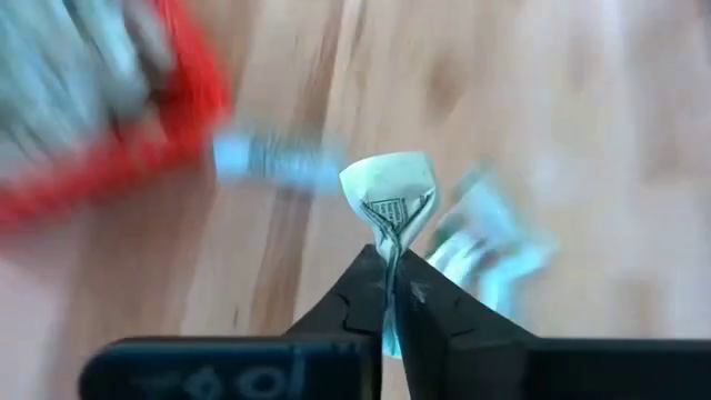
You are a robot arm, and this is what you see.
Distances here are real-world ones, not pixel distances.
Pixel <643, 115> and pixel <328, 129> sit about 21.1cm from each other.
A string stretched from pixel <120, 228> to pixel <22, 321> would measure 4.2cm.
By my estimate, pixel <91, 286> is 13.1cm from the camera.
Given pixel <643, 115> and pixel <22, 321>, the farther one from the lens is pixel <643, 115>.
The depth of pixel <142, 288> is 13.5cm.
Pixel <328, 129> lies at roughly 17.0cm from the camera.
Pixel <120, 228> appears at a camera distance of 13.8cm.
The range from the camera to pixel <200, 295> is 14.0cm.
